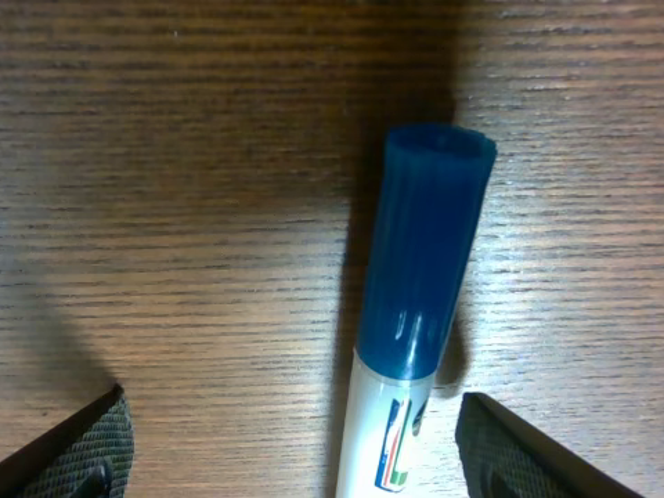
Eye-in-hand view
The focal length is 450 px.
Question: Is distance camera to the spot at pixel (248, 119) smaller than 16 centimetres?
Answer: Yep

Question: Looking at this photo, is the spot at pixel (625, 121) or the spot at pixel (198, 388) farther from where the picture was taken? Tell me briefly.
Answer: The spot at pixel (198, 388), I'd say.

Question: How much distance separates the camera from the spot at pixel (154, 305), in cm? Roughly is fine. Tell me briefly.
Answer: About 8 centimetres from the camera.

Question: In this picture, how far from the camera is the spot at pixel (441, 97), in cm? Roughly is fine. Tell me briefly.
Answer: Roughly 6 centimetres.

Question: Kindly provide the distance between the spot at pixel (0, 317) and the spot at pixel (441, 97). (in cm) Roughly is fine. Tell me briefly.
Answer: approx 8 centimetres

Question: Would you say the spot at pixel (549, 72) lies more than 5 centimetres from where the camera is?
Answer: Yep

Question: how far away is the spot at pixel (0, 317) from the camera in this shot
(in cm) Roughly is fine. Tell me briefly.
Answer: I'd estimate 8 centimetres.

